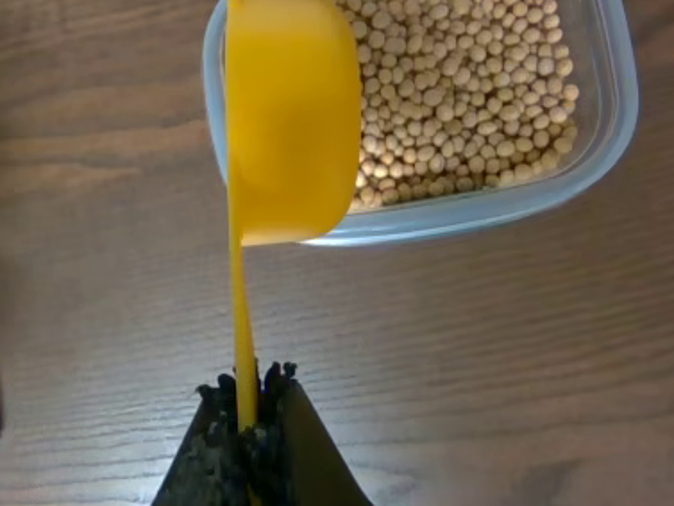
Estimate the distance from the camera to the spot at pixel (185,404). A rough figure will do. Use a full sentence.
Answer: From where the picture was taken, the spot at pixel (185,404) is about 12 in away.
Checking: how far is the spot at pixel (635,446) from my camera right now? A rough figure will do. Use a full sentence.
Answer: The depth of the spot at pixel (635,446) is 12 in.
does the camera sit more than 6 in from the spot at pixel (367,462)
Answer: Yes.
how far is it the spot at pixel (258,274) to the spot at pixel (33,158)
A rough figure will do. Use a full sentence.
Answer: The vector from the spot at pixel (258,274) to the spot at pixel (33,158) has a length of 5 in.
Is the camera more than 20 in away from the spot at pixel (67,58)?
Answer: No.
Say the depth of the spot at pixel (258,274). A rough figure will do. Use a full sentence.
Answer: Looking through the camera, the spot at pixel (258,274) is about 12 in away.
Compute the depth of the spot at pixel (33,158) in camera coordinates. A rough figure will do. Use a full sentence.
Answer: The spot at pixel (33,158) is at a depth of 12 in.
